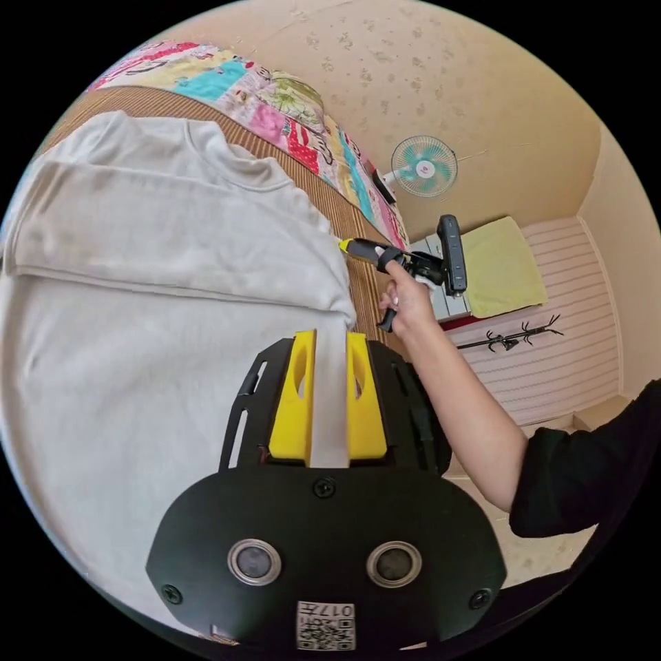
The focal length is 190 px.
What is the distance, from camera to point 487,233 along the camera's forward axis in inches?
60.11

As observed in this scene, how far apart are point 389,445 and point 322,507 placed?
0.034 metres

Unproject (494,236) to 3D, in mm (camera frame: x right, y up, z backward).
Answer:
(1722, 1088, -1490)

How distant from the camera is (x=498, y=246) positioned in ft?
4.853

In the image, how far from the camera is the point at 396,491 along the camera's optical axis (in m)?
0.044

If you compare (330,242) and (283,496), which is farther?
(330,242)

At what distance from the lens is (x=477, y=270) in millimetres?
1642

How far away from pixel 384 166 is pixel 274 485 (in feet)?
5.225

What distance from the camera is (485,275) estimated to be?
1593 millimetres

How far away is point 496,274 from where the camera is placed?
1522 millimetres

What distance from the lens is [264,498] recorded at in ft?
0.138

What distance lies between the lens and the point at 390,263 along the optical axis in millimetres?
282

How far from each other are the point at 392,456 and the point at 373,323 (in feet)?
1.306

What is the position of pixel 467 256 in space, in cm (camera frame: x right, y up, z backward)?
(142.7, 87.0, -168.8)

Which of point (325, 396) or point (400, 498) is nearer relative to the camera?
point (400, 498)

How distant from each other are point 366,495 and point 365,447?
0.020m

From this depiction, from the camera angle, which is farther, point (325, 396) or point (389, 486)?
point (325, 396)

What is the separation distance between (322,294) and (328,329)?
5.1cm

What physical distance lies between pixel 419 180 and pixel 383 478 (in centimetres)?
133.1

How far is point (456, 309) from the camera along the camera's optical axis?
1666 millimetres

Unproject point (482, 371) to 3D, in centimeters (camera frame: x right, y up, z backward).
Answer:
(177.0, -39.7, -190.4)
